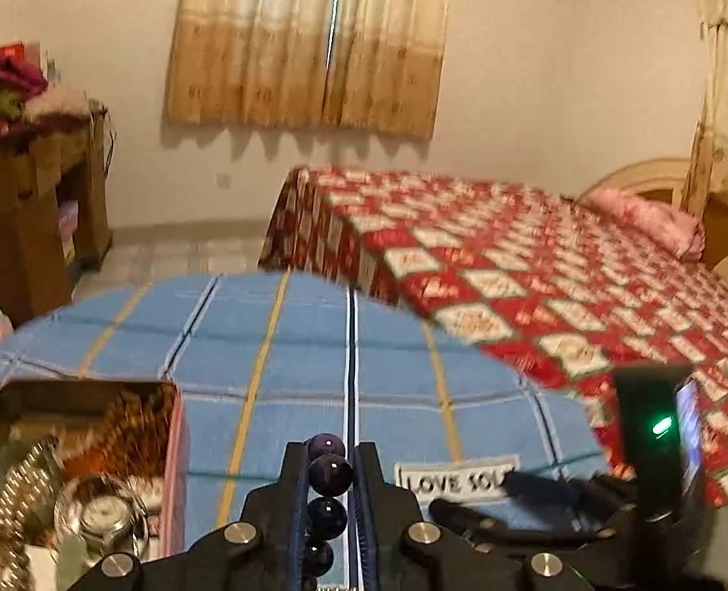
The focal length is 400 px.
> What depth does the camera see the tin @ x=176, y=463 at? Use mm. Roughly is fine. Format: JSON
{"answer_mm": 194}
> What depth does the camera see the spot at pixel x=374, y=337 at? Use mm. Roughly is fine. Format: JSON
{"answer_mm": 392}
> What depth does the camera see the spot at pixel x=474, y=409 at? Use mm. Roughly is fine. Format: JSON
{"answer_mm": 315}
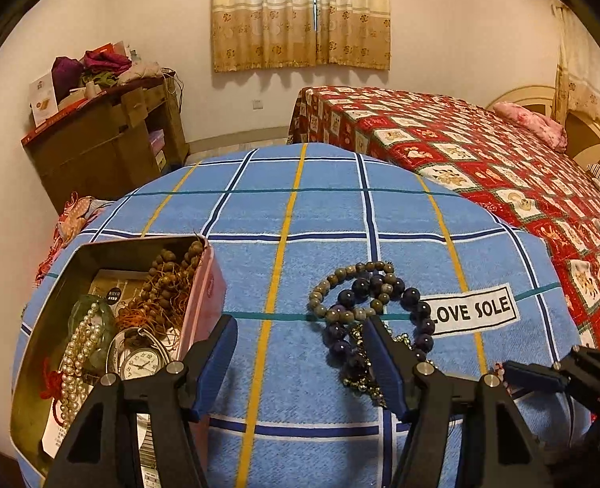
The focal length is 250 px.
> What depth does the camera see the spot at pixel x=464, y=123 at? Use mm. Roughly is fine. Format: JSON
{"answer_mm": 680}
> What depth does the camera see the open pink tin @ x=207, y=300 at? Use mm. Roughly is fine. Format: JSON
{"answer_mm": 140}
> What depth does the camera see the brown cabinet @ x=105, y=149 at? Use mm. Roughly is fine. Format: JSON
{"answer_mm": 742}
